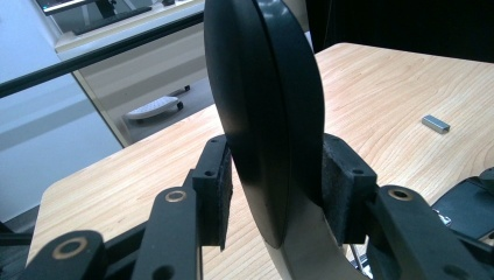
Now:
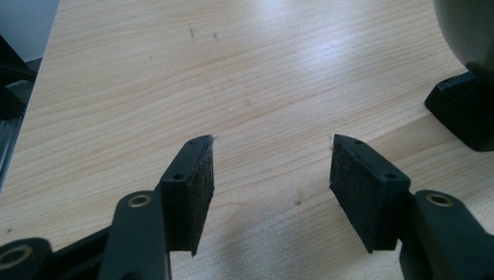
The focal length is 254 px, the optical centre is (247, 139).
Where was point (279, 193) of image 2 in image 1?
out of view
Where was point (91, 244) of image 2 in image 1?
on the gripper
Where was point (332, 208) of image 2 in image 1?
out of view
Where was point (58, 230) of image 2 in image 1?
out of view
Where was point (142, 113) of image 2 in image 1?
out of view
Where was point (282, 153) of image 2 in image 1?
out of view
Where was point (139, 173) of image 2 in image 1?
out of view
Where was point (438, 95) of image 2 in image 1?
out of view
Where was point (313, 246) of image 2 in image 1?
out of view
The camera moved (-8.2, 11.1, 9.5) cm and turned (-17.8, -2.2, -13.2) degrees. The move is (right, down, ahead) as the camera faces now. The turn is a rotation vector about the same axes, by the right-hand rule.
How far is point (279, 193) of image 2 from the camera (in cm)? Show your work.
In image 1: out of view, so can't triangulate
Estimated depth ≈ 13.9 cm
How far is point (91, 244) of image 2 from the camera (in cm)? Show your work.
In image 1: it moves with the camera, so can't triangulate
Estimated depth ≈ 6.2 cm
